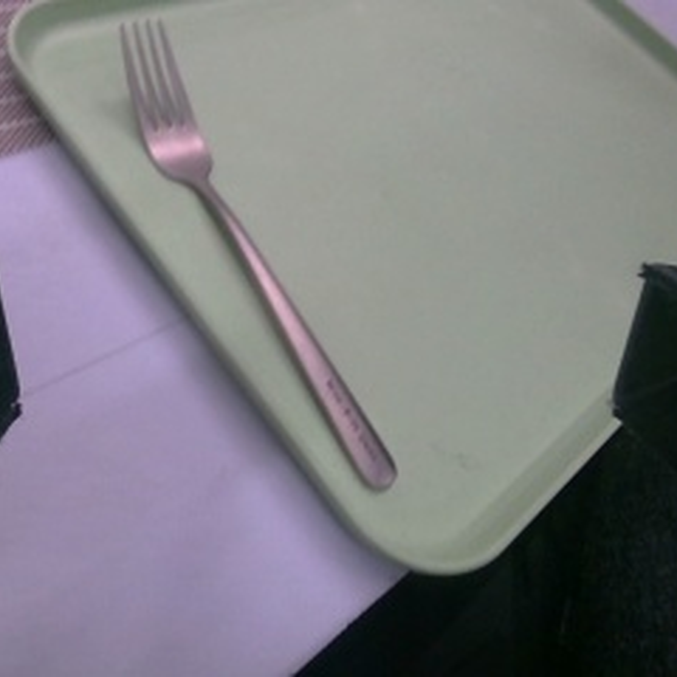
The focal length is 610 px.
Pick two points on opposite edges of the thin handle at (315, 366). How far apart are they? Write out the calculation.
Actual size ≈ 13.0 cm
Endpoints: (205, 182), (388, 487)
Apparent size = sqrt((388 - 205)^2 + (487 - 182)^2) = 356 px
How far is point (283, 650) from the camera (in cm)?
16.6
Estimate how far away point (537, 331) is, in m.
0.246
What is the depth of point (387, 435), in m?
0.204
